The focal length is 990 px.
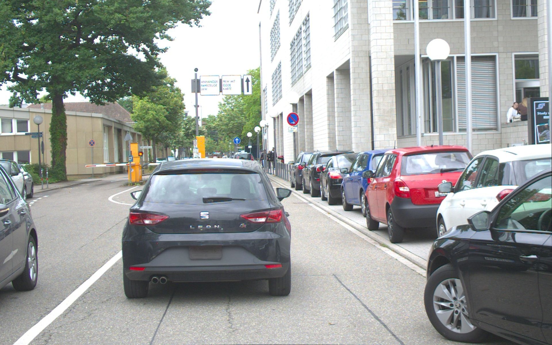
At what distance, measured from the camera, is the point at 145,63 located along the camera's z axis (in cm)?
6224

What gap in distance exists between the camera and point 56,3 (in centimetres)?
5355

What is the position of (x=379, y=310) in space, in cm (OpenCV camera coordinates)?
(99, 132, 925)

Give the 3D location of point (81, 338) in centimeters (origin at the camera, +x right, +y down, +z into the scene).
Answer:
(-156, 137, 797)

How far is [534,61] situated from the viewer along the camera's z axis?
4430cm

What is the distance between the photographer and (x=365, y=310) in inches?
367

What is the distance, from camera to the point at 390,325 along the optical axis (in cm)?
855

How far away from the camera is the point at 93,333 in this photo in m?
8.10

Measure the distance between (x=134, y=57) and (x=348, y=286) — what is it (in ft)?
173

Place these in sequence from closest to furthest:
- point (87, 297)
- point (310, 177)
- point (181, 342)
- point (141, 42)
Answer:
point (181, 342) → point (87, 297) → point (310, 177) → point (141, 42)

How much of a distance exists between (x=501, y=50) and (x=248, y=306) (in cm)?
2922

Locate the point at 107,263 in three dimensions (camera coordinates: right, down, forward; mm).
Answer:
(-2214, 1250, 13119)

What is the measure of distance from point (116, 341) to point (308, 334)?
5.11ft

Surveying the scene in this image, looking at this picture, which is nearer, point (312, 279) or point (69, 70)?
point (312, 279)

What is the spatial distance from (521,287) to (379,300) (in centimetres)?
330

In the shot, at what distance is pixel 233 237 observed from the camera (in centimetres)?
921

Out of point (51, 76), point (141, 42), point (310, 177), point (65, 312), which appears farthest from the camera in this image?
point (141, 42)

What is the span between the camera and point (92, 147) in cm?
7877

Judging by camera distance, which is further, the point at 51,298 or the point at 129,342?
the point at 51,298

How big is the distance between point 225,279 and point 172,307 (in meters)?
0.65

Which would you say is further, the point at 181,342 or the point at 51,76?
the point at 51,76

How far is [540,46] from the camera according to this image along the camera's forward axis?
36.8 metres

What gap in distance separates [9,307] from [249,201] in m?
2.50
